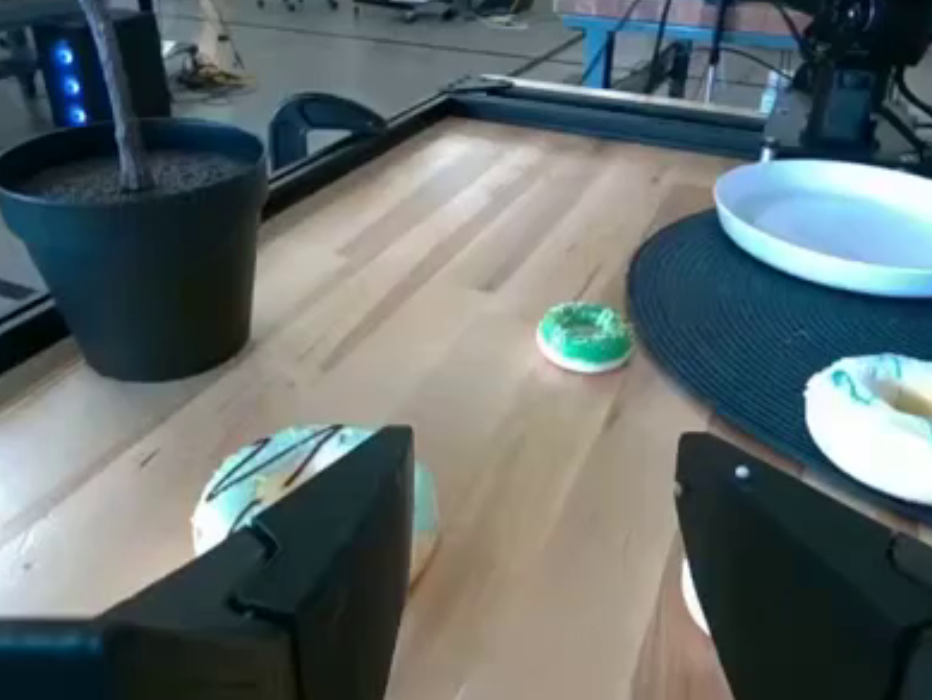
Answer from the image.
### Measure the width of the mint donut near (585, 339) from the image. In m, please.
That'd be about 0.048 meters.

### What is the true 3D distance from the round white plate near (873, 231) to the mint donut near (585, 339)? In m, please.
Looks like 0.283 meters.

